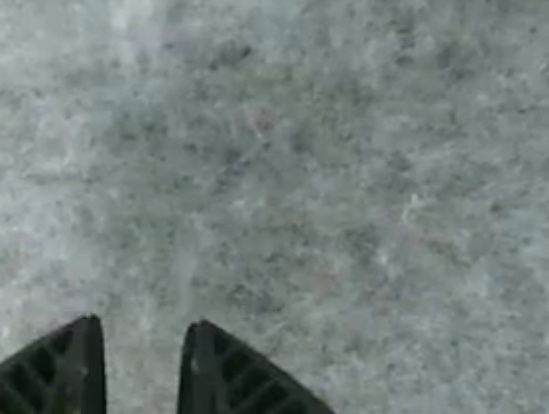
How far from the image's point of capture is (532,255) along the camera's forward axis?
14.5cm

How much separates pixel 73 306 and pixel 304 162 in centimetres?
4.2

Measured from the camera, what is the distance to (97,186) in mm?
133

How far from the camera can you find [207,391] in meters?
0.116

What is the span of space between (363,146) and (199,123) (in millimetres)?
25

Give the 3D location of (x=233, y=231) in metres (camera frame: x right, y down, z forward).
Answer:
(-0.006, 0.004, 0.137)

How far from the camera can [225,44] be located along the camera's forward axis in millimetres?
133

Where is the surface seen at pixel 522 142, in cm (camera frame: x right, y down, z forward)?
(3.8, -1.0, 14.2)

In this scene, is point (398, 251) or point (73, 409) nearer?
point (73, 409)

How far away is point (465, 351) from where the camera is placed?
14.6 cm

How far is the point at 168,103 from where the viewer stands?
0.436ft

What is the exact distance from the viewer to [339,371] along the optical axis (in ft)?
0.469

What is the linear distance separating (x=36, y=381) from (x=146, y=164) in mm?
38

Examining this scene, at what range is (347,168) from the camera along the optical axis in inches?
5.43

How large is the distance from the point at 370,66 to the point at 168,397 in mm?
60

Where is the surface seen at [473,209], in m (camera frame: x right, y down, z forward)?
(0.031, 0.000, 0.142)

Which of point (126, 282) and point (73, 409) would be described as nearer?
point (73, 409)

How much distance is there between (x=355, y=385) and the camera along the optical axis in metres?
0.144

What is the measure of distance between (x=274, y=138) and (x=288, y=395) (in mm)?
41

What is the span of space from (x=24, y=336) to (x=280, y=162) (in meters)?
0.048

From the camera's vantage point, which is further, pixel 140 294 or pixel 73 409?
pixel 140 294
